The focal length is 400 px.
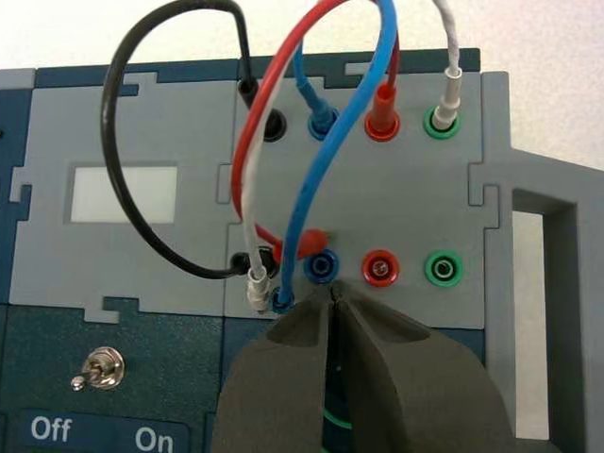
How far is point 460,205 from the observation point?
0.151m

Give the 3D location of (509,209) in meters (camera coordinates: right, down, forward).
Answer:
(0.077, -0.006, 0.148)

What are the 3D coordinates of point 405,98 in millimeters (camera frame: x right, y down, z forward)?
(41, -51, 159)

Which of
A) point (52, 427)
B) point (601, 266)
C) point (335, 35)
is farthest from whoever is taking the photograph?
point (335, 35)

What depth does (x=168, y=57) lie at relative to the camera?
0.827 feet

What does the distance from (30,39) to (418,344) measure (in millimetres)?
299

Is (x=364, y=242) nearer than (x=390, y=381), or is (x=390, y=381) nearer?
(x=390, y=381)

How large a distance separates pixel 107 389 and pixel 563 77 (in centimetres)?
29.0

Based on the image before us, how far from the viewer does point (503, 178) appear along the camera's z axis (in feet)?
0.491

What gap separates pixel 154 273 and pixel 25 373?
72 millimetres

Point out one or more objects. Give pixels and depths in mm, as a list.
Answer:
- knob (335, 419): 147 mm

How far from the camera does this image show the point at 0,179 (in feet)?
0.611

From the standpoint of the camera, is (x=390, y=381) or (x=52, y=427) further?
(x=52, y=427)

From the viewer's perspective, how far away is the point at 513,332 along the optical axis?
0.144 metres

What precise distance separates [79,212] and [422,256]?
0.484 feet

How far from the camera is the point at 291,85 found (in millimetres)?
168

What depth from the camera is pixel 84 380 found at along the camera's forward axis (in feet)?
0.480

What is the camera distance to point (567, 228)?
0.150 metres
